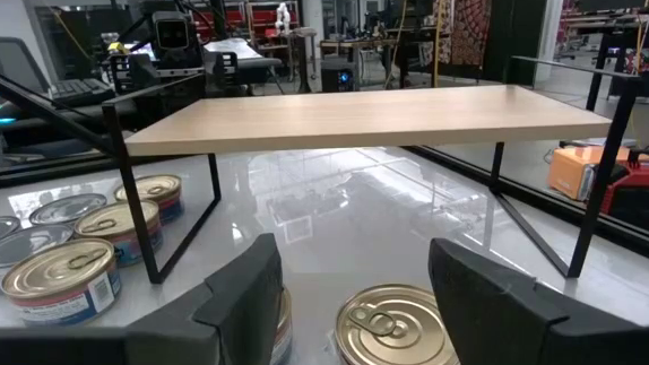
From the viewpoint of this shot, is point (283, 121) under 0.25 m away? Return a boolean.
false
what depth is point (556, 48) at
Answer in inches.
203.2 in
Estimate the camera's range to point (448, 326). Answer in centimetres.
9.3 cm
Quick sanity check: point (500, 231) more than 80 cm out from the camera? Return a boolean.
false
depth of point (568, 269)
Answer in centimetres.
33.9 cm
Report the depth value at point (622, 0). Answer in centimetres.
233.2 cm
